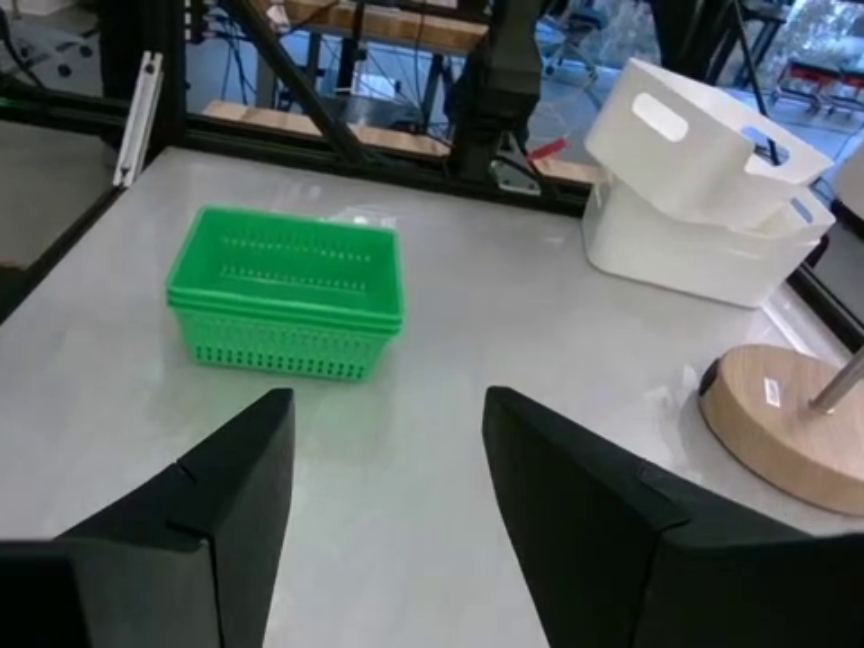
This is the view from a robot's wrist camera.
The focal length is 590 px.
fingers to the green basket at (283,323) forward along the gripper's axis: 251 mm
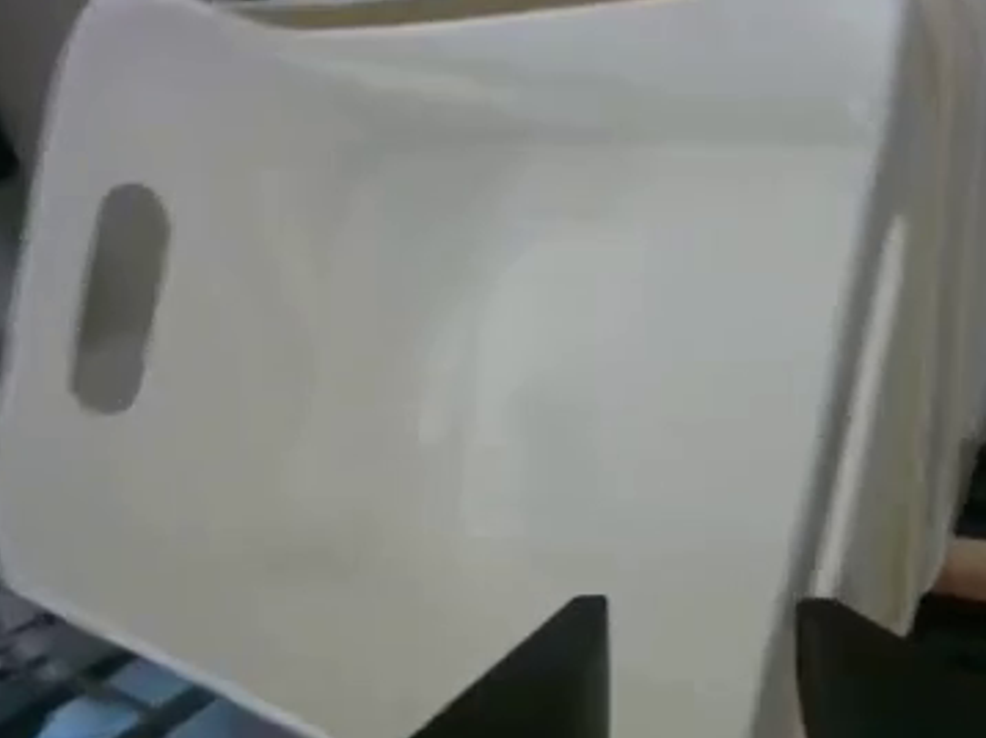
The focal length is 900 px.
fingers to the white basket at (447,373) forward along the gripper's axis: 191 mm
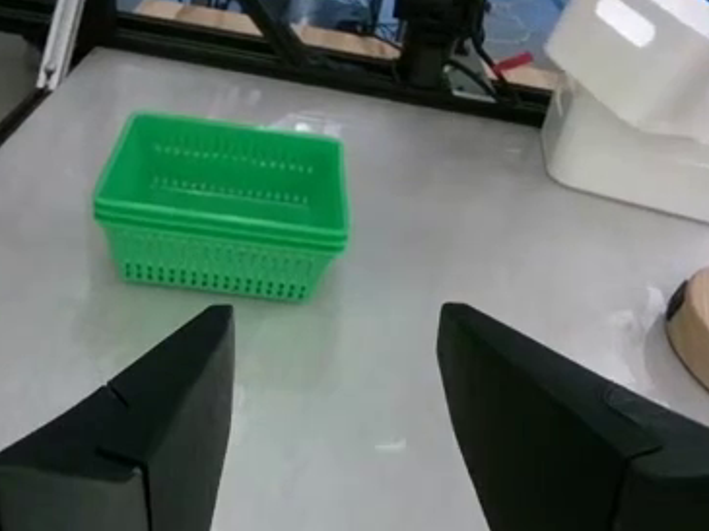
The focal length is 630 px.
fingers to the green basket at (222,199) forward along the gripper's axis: 359 mm
